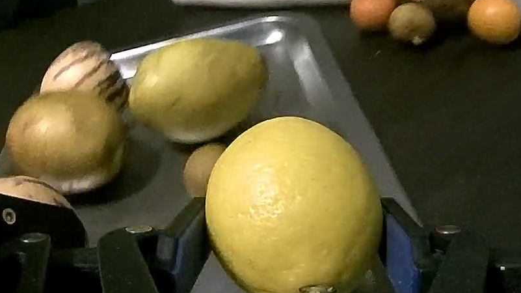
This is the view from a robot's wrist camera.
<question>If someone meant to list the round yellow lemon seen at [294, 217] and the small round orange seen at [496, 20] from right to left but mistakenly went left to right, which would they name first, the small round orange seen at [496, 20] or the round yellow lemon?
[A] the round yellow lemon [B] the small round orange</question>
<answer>[A]</answer>
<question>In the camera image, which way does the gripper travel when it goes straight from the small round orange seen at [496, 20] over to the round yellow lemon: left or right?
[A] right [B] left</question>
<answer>[B]</answer>
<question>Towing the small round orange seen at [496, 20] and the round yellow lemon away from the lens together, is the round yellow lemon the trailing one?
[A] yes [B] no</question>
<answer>[A]</answer>
